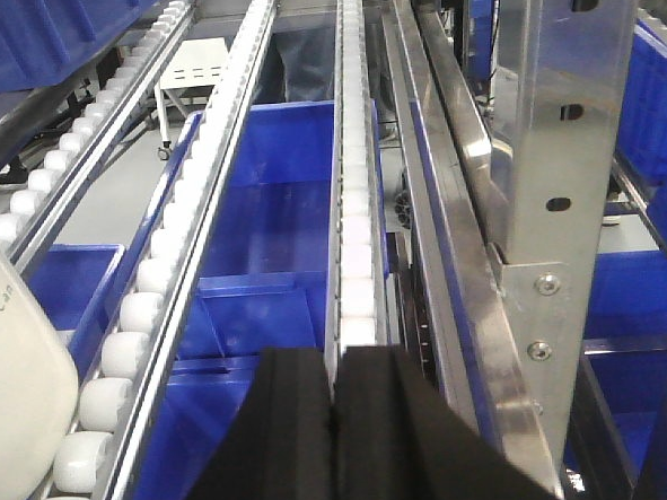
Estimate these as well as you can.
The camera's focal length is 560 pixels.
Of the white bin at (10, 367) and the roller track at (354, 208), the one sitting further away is the roller track.
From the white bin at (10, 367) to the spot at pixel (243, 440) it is 226 millimeters.
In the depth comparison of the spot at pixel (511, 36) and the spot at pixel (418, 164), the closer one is the spot at pixel (511, 36).
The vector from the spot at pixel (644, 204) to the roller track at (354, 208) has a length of 426 millimeters.
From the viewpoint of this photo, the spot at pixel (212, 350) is 795 millimeters away.
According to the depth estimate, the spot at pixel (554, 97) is 256 millimeters from the camera.
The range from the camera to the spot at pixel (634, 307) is 1154 millimeters.
